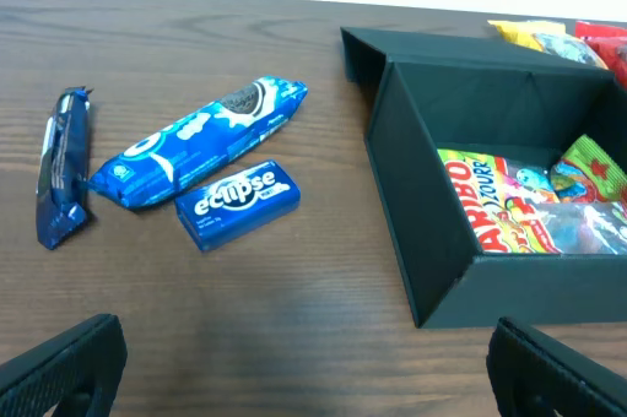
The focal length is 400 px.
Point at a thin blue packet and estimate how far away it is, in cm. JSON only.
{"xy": [204, 141], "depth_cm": 28.1}
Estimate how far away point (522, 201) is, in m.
0.30
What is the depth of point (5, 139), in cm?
30.8
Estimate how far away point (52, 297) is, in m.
0.23
